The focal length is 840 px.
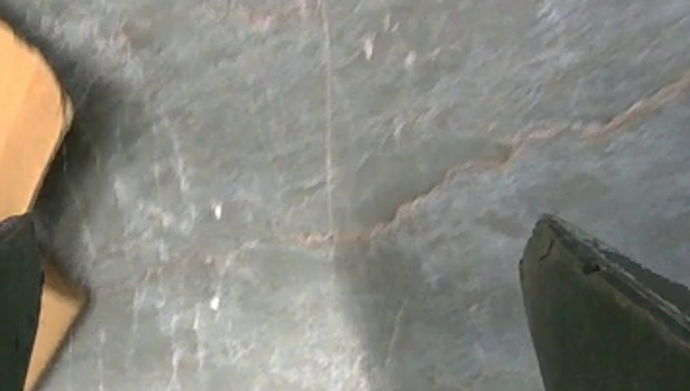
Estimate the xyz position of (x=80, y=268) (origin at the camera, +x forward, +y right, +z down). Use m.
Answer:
(0.235, -0.075, 0.020)

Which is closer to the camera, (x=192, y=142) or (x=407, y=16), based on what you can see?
(x=407, y=16)

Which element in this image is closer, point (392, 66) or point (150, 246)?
point (392, 66)

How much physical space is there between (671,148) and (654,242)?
0.020 meters

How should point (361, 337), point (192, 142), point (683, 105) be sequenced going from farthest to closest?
point (192, 142), point (361, 337), point (683, 105)

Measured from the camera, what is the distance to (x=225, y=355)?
0.212 metres

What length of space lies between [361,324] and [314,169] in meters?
0.039

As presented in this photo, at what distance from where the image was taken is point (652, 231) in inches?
6.89

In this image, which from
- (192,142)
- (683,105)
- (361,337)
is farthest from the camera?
(192,142)

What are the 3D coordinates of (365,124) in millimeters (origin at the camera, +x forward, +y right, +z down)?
(204, 5, -17)

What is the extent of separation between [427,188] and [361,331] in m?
0.037

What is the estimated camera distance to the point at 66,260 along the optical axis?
0.237 metres

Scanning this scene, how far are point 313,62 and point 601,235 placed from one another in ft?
0.267

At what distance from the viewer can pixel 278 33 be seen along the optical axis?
21.7cm

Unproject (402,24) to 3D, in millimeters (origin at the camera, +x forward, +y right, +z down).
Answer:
(203, 14, -42)

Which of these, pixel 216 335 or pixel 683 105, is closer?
pixel 683 105

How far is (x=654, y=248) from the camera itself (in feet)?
0.573

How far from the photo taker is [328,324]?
0.202 metres

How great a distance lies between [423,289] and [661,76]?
0.069m

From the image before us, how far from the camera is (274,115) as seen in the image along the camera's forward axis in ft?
0.704

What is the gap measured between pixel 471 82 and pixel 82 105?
11.7 centimetres

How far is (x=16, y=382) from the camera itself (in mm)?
133

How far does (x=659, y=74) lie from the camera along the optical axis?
17.8 cm
